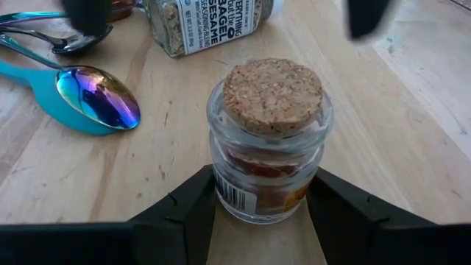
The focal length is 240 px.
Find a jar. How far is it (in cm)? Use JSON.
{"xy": [267, 154], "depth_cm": 7.1}
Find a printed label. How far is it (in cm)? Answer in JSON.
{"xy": [216, 20], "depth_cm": 17.4}
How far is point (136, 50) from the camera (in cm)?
18.5
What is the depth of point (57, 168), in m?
0.11
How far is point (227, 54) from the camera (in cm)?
18.7
